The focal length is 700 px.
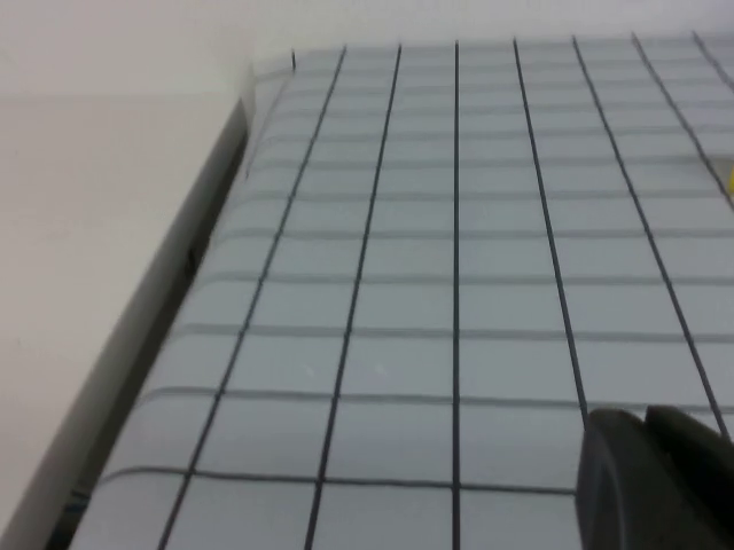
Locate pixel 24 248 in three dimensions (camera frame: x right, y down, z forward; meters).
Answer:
(-0.222, -0.021, 0.453)

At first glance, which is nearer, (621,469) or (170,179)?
(621,469)

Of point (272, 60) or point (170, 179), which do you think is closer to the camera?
point (170, 179)

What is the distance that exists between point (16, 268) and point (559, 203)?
1.083ft

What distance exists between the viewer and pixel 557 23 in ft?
1.97

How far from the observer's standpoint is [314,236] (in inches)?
15.67

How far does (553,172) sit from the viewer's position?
436 millimetres

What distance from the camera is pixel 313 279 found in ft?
1.20

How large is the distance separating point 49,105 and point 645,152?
0.52 meters

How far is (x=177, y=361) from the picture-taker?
0.33m

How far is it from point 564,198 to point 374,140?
14.8 cm

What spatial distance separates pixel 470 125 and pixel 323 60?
0.614 ft

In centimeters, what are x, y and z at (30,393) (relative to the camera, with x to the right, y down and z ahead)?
(-16.6, 5.5, 34.4)

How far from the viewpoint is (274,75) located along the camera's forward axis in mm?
632

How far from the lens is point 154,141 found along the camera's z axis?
57.8cm

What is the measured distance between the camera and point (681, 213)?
38.9 cm

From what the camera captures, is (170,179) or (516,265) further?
(170,179)

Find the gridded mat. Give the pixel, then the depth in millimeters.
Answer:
[459,287], 351 millimeters
